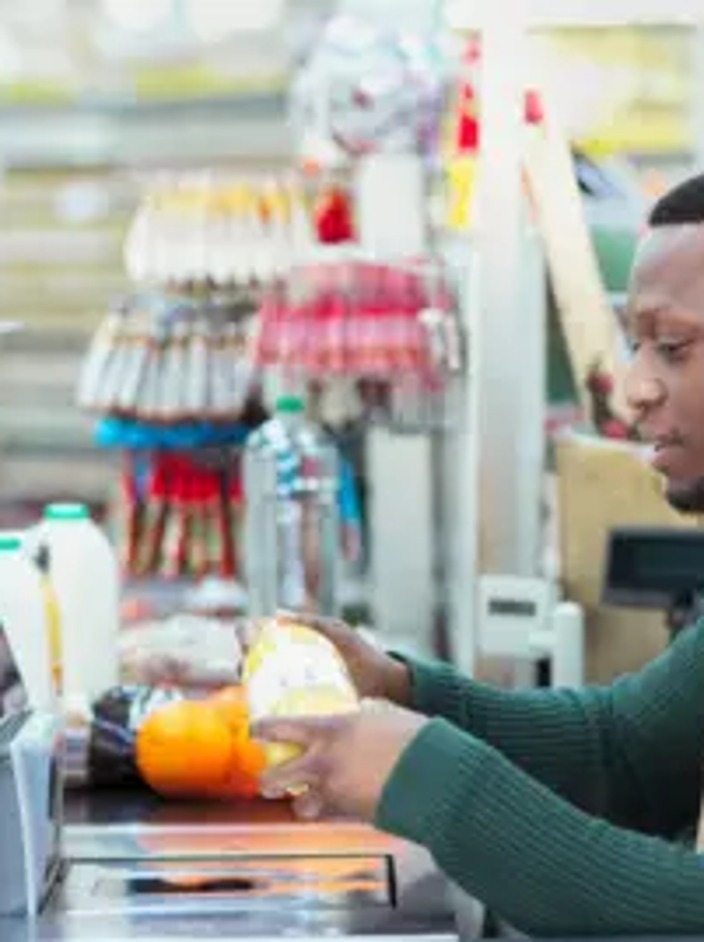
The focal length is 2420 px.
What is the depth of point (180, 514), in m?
5.316
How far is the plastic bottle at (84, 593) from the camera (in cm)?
334.8
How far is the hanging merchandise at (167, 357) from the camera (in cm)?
523.4
